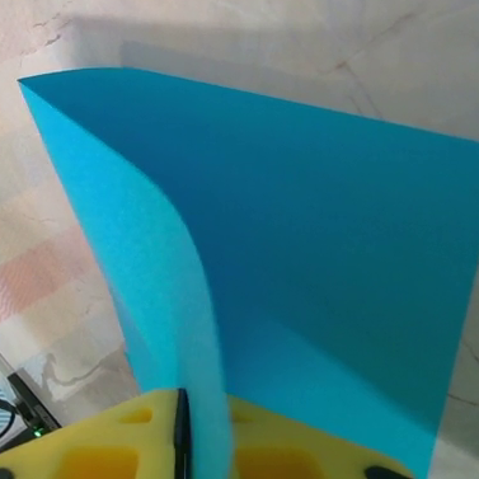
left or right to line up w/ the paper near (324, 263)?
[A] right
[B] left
[A]
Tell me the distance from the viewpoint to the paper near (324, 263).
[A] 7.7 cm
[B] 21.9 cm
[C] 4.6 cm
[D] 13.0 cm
[A]
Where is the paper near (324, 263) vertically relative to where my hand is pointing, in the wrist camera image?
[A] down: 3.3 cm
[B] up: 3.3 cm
[B]
